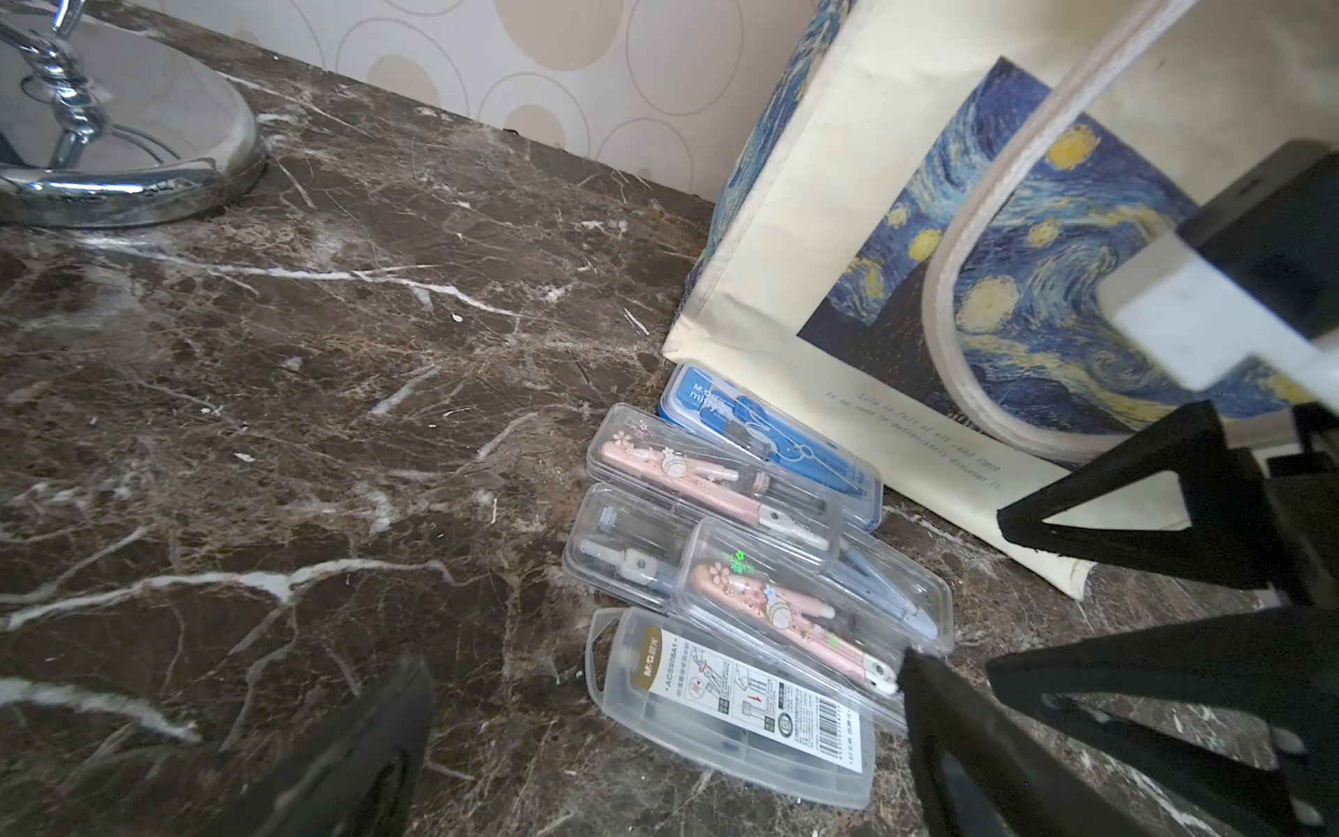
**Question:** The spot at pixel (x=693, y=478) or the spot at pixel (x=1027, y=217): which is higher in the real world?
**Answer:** the spot at pixel (x=1027, y=217)

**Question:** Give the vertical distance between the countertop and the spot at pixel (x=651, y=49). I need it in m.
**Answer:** around 0.082 m

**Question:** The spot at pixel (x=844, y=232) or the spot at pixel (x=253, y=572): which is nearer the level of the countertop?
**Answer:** the spot at pixel (x=253, y=572)

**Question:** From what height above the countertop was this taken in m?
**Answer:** around 0.221 m

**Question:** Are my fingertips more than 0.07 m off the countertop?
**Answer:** yes

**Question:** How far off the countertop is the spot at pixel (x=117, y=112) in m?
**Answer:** around 0.018 m

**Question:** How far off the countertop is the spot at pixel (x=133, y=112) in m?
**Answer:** around 0.018 m

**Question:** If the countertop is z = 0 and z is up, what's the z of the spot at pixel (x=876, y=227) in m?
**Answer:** around 0.137 m

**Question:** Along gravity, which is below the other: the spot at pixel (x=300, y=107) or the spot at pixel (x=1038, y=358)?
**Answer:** the spot at pixel (x=300, y=107)

